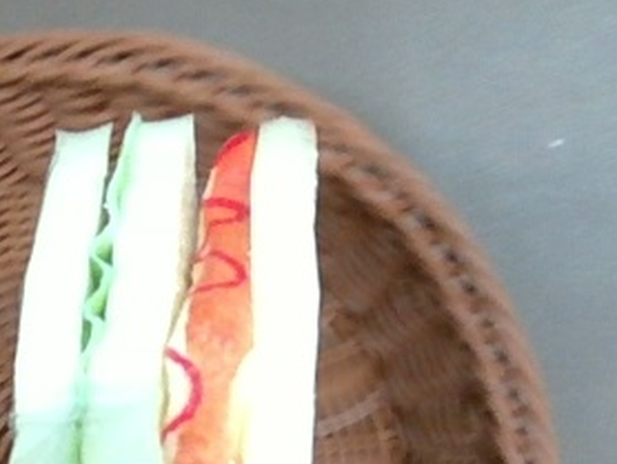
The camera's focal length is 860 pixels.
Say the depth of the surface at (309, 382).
About 5.1 inches from the camera.

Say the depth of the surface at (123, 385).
About 5.0 inches from the camera.

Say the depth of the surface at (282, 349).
About 5.2 inches from the camera.

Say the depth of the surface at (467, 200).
About 12.1 inches from the camera.

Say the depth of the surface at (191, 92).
About 9.8 inches from the camera.

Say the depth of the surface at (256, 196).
About 5.8 inches from the camera.

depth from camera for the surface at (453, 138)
Close to 12.2 inches.

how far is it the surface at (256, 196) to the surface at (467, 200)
About 6.8 inches.

